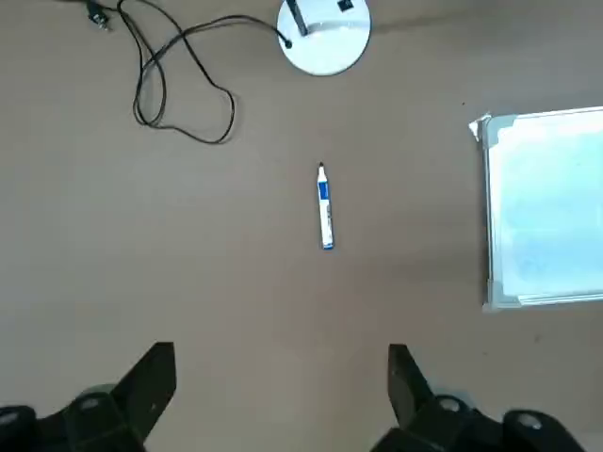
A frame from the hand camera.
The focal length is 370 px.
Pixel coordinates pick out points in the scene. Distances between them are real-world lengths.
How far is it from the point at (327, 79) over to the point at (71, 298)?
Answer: Approx. 565 mm.
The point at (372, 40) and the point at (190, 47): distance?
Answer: Approx. 282 mm.
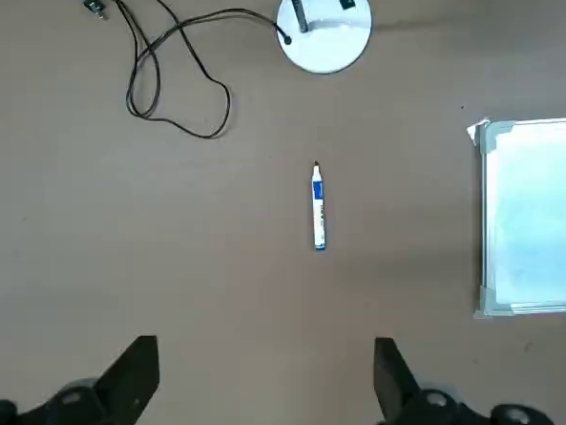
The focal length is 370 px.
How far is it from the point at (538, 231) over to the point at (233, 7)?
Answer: Approx. 576 mm.
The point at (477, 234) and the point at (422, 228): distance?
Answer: Approx. 86 mm.
